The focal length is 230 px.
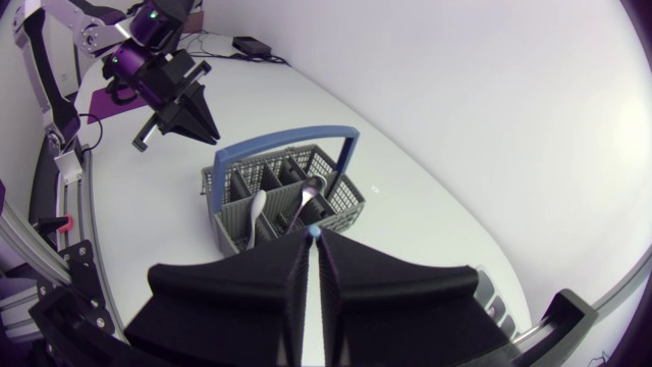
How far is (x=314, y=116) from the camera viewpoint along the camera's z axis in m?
0.752

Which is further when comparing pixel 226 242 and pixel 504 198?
pixel 504 198

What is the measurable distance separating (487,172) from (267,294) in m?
0.770

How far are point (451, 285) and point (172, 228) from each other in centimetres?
42.8

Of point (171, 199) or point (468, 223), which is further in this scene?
point (468, 223)

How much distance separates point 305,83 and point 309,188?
2.349 feet

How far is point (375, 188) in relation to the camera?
585 millimetres

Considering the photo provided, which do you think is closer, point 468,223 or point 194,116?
point 194,116

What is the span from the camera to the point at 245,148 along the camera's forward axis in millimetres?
236

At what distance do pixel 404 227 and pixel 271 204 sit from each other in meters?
0.337

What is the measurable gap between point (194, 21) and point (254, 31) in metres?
1.060

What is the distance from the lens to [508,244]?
21.98 inches

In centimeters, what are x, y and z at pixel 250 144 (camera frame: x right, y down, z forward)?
(-7.1, -2.9, 24.0)

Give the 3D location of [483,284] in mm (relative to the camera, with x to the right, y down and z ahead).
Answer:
(392, 266, 392)

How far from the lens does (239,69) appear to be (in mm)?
886

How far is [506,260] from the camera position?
0.525 metres

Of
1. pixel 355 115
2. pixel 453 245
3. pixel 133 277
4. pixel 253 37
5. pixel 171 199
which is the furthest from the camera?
pixel 253 37

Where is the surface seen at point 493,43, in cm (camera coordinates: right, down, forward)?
(50.5, -36.7, 43.8)

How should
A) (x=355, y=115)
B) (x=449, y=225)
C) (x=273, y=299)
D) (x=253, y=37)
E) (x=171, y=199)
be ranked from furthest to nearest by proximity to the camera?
(x=253, y=37)
(x=355, y=115)
(x=449, y=225)
(x=171, y=199)
(x=273, y=299)

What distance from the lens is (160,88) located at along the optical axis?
0.217 metres

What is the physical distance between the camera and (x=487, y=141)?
0.558 meters

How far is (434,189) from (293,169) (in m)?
0.490

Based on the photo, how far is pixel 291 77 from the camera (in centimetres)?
95.6
